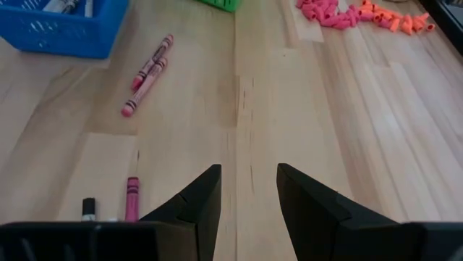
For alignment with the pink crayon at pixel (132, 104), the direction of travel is left.
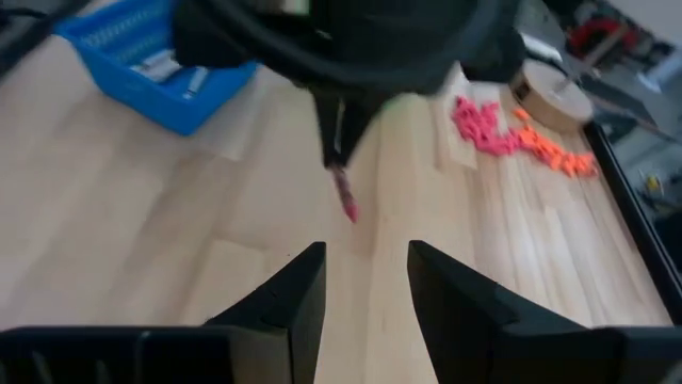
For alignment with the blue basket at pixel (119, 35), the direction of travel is left.
